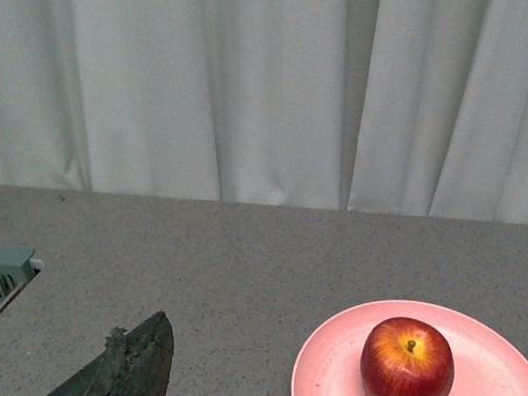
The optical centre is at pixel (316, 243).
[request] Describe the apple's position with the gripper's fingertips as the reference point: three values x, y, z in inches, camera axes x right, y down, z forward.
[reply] 2.4, 3.0, 10.3
